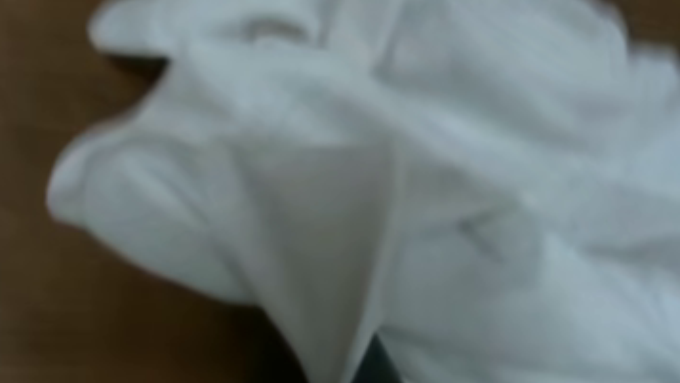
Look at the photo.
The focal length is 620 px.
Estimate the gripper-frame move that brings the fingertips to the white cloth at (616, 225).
right 0.096 meters, then down 0.050 meters, then forward 0.098 meters
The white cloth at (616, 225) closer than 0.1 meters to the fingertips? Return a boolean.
false
